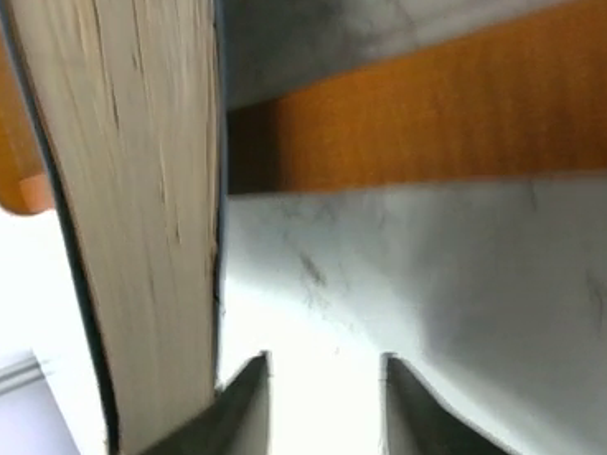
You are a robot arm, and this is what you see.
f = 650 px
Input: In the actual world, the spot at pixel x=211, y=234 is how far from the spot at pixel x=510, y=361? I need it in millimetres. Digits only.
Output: 65
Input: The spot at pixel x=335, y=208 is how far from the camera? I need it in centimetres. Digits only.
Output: 16.5
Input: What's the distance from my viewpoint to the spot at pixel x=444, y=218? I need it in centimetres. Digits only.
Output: 13.3
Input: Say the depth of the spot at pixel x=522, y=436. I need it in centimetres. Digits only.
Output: 13.1
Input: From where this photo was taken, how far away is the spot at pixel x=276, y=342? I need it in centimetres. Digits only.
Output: 22.0
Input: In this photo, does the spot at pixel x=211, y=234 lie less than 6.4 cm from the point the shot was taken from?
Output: no
